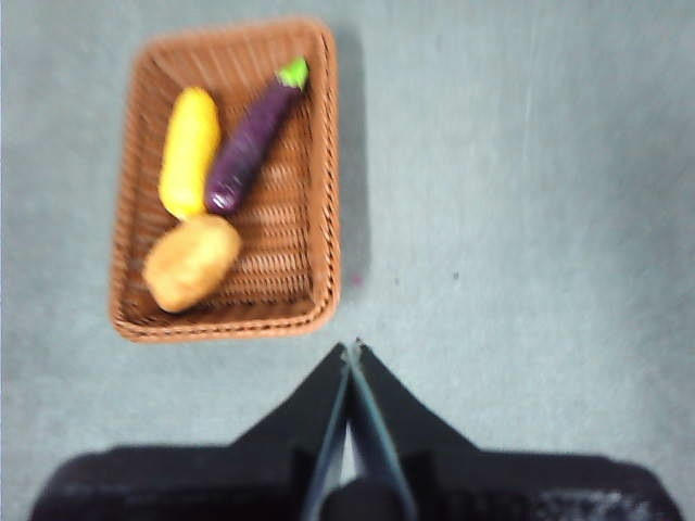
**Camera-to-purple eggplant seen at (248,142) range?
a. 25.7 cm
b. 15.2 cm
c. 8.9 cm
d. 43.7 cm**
d

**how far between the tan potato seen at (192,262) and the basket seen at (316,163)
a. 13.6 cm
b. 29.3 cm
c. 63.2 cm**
a

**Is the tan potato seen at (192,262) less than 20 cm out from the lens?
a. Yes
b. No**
b

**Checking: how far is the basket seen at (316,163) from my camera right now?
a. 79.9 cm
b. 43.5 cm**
b

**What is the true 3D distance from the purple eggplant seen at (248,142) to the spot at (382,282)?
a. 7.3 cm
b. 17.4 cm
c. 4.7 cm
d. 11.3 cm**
b

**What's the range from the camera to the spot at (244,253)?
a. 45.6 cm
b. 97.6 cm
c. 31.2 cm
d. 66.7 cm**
a

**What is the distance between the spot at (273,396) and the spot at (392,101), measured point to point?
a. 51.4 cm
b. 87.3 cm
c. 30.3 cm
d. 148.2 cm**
c

